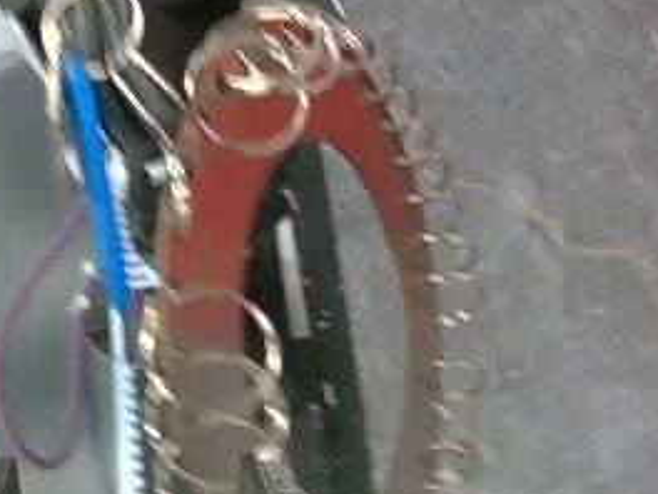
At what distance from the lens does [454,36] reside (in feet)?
2.598

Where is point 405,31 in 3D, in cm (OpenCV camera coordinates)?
(4.9, -15.1, 80.2)

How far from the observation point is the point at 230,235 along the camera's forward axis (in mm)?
189

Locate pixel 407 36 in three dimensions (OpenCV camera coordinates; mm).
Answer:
(51, -147, 798)

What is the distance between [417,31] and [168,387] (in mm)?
653

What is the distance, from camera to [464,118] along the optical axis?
756mm

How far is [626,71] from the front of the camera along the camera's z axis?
0.755 m

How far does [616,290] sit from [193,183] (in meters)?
0.528

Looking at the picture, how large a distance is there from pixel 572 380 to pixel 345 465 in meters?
0.139

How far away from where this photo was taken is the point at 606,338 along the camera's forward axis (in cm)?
66.2

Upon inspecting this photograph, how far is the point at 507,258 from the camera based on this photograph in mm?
698

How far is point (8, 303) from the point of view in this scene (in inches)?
28.75

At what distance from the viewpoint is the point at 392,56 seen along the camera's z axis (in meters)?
0.791

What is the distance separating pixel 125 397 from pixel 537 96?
0.337m

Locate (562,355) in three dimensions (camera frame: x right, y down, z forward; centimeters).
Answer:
(13.3, 6.5, 66.0)

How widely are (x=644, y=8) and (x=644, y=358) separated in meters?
0.256

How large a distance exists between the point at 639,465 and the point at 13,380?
15.36 inches

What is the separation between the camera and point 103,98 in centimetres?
18.9
